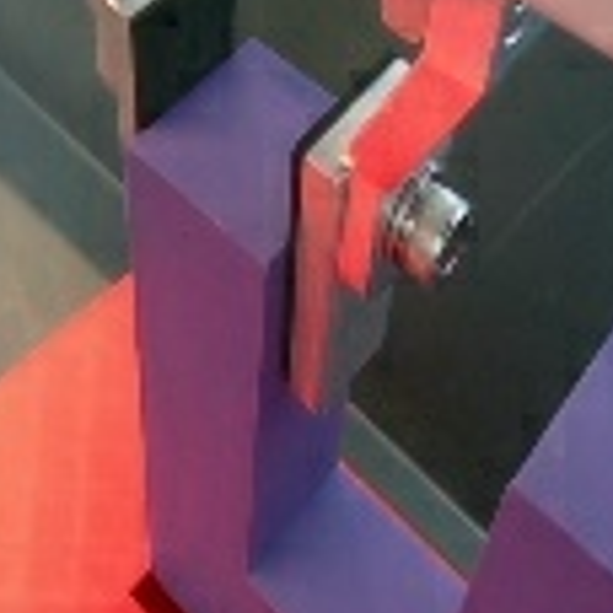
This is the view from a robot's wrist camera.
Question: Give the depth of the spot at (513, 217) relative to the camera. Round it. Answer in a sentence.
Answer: Along the camera's viewing axis, the spot at (513, 217) is 27 cm out.

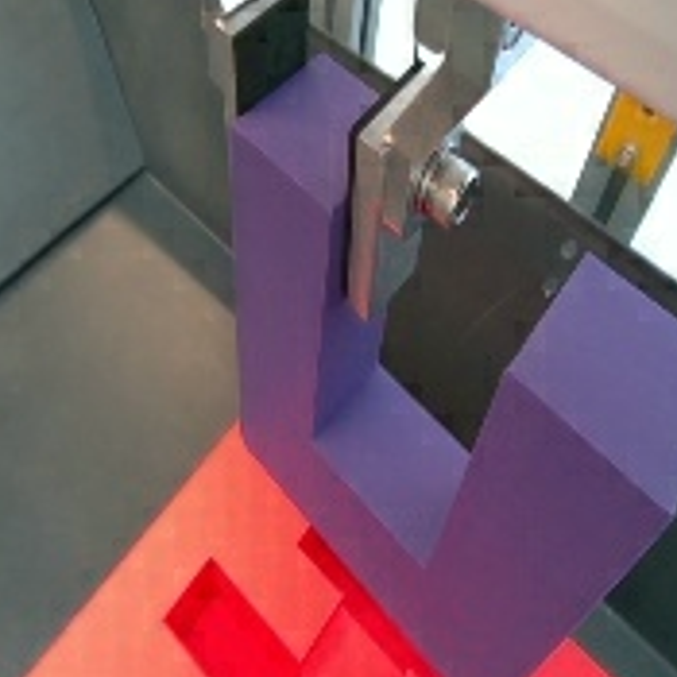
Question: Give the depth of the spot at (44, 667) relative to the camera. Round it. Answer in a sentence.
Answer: Along the camera's viewing axis, the spot at (44, 667) is 27 cm out.

